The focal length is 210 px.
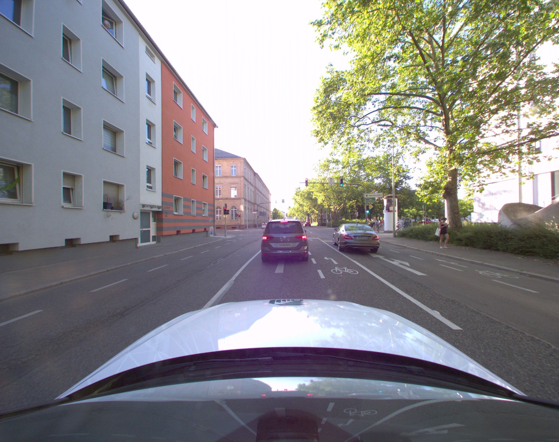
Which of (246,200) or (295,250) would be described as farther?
(246,200)

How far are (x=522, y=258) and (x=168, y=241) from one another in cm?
1831

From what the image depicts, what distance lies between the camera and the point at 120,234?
408 inches

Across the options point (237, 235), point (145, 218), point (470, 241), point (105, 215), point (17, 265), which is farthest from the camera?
point (237, 235)

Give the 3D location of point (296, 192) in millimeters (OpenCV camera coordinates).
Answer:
(4225, -8416, 65541)

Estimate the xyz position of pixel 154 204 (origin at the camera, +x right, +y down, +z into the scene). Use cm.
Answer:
(-810, -92, 1317)

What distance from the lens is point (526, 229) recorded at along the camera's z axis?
789cm

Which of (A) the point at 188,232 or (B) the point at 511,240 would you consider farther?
(A) the point at 188,232

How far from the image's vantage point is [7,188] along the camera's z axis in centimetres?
654

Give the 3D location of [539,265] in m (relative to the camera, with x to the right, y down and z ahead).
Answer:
(8.19, 1.43, 6.69)

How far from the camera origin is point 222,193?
40337 mm

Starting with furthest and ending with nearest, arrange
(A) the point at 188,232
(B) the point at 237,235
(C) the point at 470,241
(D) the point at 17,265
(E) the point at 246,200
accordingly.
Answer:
(E) the point at 246,200
(B) the point at 237,235
(A) the point at 188,232
(C) the point at 470,241
(D) the point at 17,265

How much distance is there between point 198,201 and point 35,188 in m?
12.3

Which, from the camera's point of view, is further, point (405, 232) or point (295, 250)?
point (405, 232)

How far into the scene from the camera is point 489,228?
9.47 metres

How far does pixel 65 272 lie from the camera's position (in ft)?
21.5

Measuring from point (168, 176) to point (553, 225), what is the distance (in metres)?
19.1

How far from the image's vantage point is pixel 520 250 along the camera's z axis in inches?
324

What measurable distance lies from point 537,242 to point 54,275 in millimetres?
15948

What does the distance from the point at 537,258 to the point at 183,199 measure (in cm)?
1949

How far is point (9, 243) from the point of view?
638 cm

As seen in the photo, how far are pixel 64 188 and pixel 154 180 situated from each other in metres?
5.59

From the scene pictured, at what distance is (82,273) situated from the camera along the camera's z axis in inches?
255
